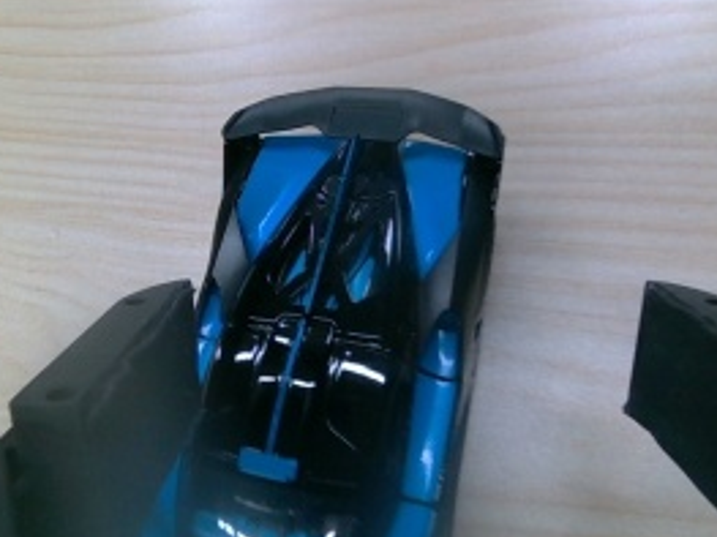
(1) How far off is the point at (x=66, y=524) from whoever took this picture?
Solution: 64 millimetres.
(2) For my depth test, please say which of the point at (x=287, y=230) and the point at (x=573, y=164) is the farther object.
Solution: The point at (x=573, y=164).
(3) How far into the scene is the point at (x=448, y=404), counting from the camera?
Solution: 118 millimetres.
